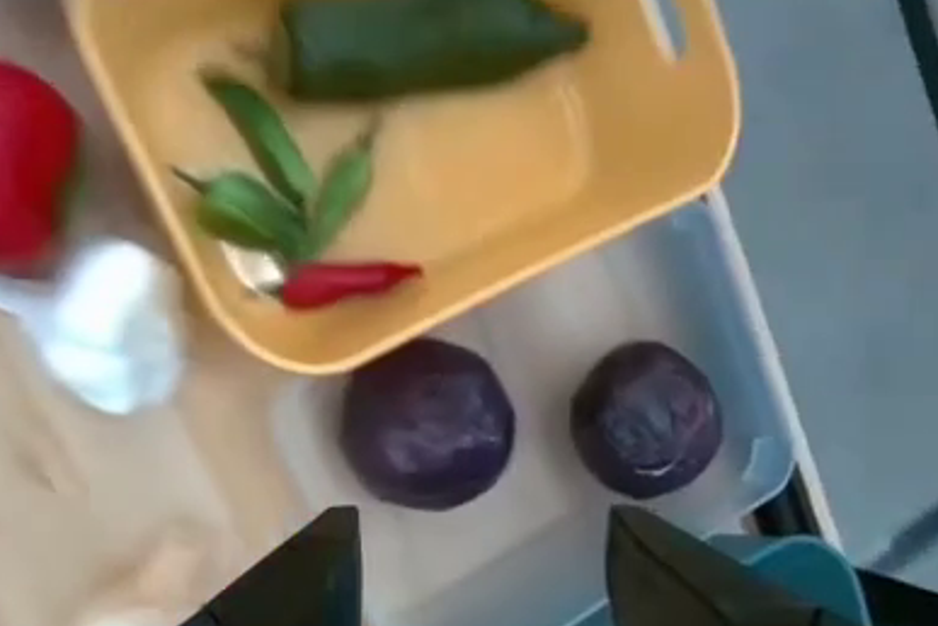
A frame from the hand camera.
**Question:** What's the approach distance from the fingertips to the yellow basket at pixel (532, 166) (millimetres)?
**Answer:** roughly 261 mm

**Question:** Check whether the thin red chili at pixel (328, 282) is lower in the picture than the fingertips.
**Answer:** no

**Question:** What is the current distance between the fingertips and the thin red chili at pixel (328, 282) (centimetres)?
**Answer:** roughly 21.4 cm

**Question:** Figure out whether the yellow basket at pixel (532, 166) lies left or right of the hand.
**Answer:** right

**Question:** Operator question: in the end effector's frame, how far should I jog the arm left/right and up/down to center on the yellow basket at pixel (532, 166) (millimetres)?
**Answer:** right: 40 mm / up: 36 mm

